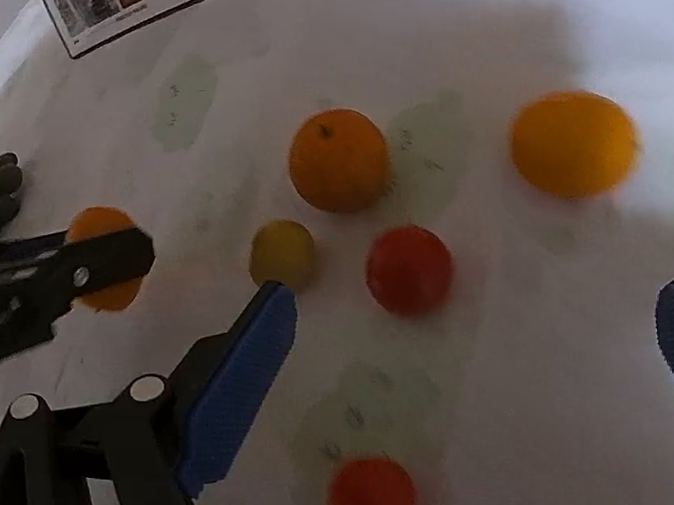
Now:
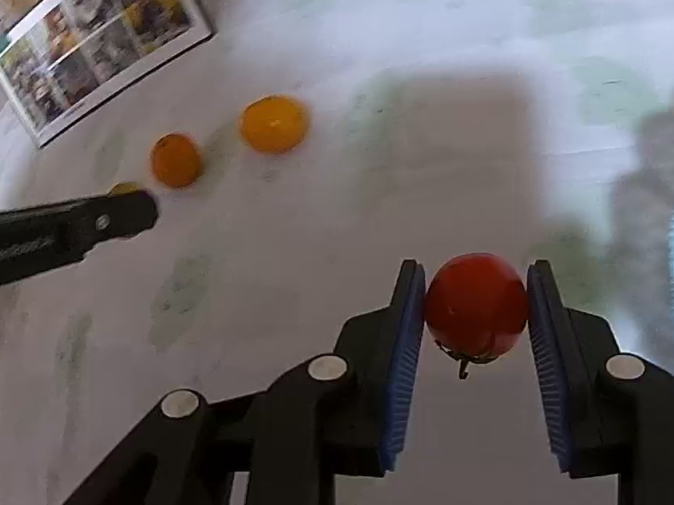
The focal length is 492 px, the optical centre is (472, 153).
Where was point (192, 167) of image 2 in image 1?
[373, 180]
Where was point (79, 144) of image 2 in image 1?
[131, 70]
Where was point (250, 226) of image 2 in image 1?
[523, 339]
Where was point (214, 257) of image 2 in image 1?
[440, 384]
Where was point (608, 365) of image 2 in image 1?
on the gripper
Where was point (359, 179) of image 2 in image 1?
out of view
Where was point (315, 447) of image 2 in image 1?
on the gripper
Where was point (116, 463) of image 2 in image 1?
on the gripper
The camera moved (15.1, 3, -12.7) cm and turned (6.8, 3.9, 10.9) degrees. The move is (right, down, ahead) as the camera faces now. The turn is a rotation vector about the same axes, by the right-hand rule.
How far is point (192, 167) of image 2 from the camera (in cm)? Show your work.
In image 1: (373, 180)
Lens distortion: too large to triangulate
Depth ≈ 30.1 cm
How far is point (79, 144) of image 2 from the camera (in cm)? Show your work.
In image 1: (131, 70)
Lens distortion: too large to triangulate
Depth ≈ 39.5 cm
